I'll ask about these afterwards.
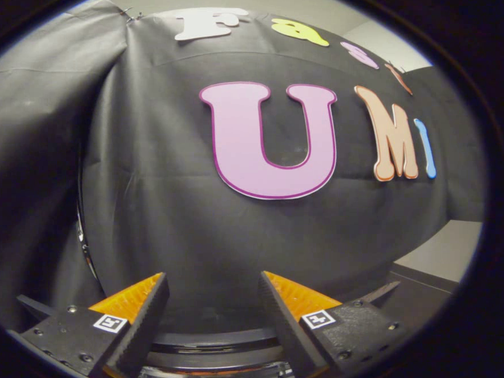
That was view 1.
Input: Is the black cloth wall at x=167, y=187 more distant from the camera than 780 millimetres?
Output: no
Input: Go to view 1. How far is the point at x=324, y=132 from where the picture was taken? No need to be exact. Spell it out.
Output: three hundred sixty-nine millimetres
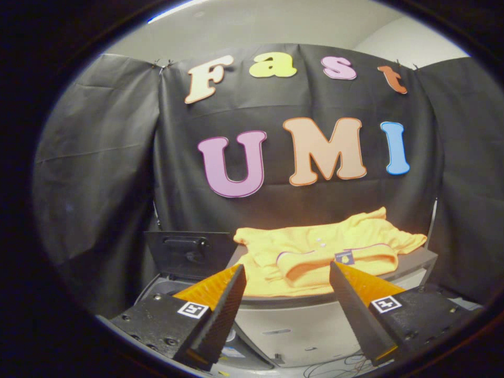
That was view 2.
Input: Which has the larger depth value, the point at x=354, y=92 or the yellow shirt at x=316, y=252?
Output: the point at x=354, y=92
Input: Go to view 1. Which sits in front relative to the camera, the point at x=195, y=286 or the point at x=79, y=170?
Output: the point at x=79, y=170
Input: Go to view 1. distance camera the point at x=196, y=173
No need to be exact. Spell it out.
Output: three hundred forty-four millimetres
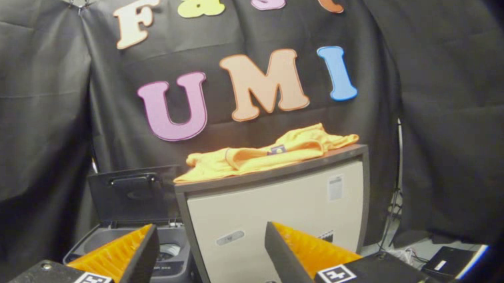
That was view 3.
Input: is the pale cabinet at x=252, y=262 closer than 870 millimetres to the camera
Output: yes
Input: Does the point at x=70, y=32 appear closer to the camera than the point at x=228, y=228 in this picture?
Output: no
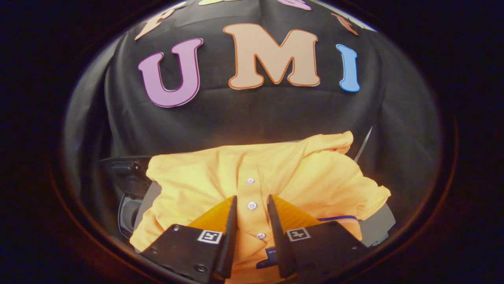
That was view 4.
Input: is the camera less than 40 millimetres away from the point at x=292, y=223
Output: no
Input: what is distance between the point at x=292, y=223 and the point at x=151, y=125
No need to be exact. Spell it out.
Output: six hundred twenty-nine millimetres
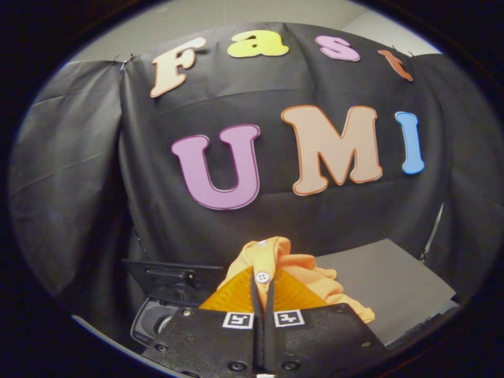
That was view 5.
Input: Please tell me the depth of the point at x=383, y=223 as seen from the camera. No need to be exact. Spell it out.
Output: five hundred twenty millimetres
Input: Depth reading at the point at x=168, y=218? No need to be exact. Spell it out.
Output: five hundred ninety-seven millimetres
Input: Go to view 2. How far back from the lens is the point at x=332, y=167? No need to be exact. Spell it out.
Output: six hundred forty-five millimetres
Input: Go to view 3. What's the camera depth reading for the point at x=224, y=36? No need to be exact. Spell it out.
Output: eight hundred sixty-two millimetres
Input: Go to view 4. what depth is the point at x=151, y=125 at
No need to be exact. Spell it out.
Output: four hundred twenty-nine millimetres
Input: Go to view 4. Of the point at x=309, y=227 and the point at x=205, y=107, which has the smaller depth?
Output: the point at x=309, y=227
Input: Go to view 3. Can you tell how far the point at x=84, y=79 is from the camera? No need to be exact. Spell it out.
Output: seven hundred eighteen millimetres
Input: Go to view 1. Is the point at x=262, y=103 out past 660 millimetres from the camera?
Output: no
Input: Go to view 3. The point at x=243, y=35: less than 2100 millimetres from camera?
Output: yes
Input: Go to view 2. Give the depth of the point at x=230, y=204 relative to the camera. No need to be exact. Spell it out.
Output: seven hundred twenty-eight millimetres
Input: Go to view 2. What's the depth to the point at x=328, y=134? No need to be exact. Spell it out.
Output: six hundred thirty-two millimetres
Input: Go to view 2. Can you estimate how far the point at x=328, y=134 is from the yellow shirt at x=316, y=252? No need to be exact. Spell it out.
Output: five hundred eighty-seven millimetres
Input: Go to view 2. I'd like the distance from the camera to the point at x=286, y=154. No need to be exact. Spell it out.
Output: six hundred sixty-one millimetres
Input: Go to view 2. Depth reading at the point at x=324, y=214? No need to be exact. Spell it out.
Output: six hundred seventy-seven millimetres
